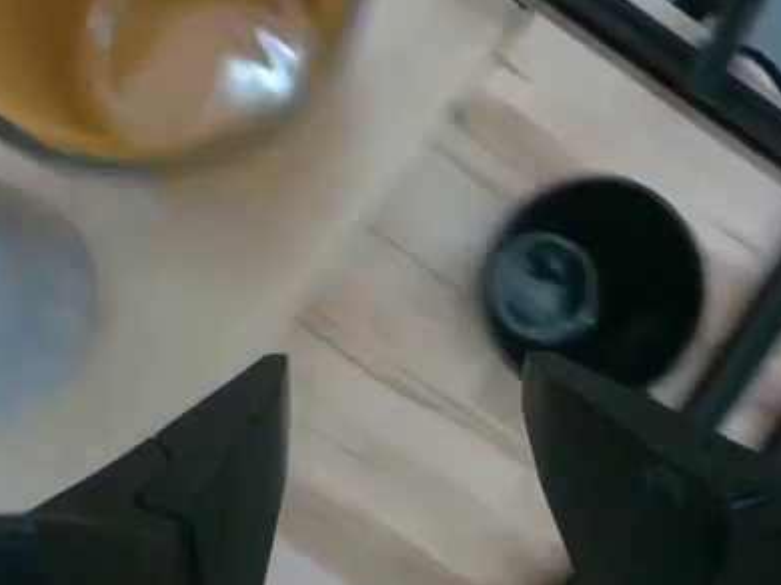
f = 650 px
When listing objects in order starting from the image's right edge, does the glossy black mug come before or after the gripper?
before
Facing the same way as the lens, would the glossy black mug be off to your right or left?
right
